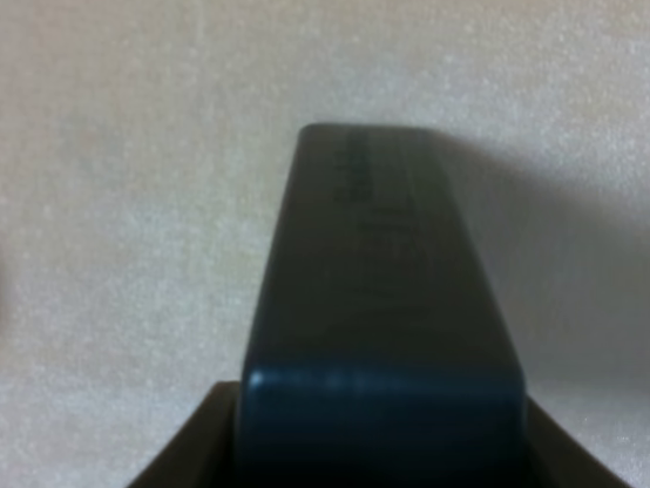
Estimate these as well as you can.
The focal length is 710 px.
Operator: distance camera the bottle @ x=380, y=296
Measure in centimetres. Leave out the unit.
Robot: 10.0
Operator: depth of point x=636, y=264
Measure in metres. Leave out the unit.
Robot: 0.185
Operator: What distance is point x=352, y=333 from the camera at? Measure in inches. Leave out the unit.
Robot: 3.6
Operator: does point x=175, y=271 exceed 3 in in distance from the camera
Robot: yep
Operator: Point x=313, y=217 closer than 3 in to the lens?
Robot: nope
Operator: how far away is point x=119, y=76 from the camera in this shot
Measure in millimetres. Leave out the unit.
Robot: 164
